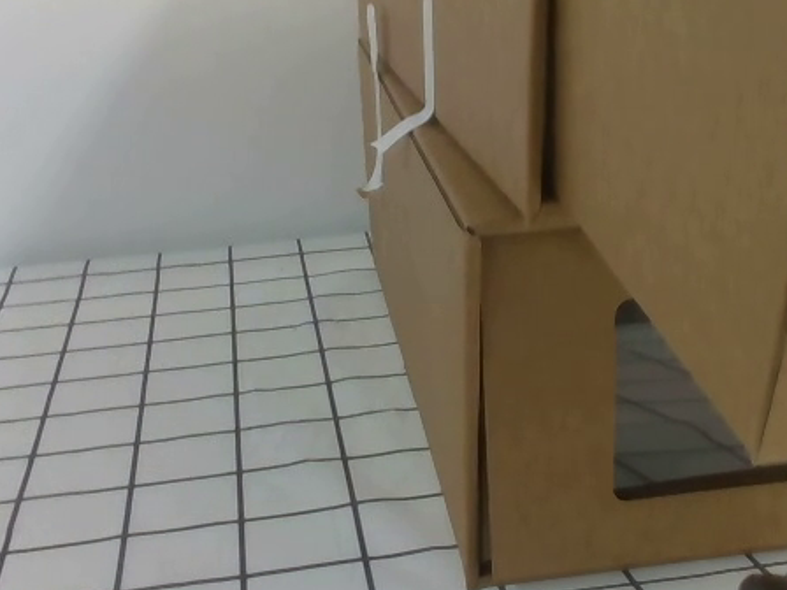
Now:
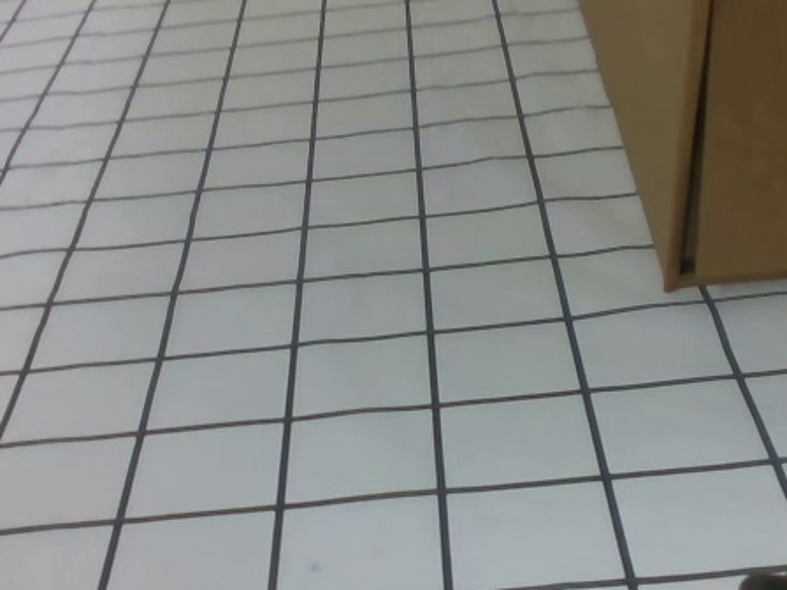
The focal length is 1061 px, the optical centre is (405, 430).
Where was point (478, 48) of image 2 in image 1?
[298, 353]
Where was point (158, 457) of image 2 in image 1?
out of view
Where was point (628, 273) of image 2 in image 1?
[434, 573]
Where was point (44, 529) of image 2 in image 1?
out of view
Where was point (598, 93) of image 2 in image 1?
[406, 396]
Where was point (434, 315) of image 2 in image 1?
out of view
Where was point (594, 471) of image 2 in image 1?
out of view
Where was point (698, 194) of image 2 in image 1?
[488, 506]
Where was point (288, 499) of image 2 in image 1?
out of view
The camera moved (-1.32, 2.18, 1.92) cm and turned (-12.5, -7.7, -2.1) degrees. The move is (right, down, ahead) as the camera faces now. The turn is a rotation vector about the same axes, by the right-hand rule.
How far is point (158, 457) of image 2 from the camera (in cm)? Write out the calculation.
Match in image 1: out of view, so can't triangulate
Depth by eye ≈ 29.7 cm
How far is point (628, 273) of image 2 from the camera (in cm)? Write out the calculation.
Match in image 1: (434, 573)
Lens distortion: small
Corrected for the turn = (434, 573) rotated by (12.5, 7.7, 2.1) degrees = (577, 344)
Shift in y = 344 − 273 = 71 px
Pixels from centre = 344 − 430 = -86 px
Depth = (focal length × move down − pixels from centre × move ahead) ÷ shift = (1061 × 2.18 − (-86) × 1.92) ÷ 71 = (2312.98 − (-165.12)) ÷ 71 = 2478.1 ÷ 71 = 34.9 cm
